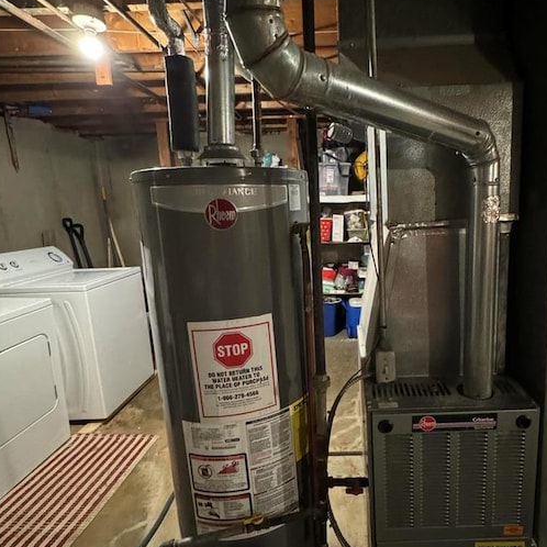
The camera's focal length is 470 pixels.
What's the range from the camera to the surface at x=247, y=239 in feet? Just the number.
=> 3.7
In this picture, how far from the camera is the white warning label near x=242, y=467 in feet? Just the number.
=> 3.9
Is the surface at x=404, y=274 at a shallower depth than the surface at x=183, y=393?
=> no
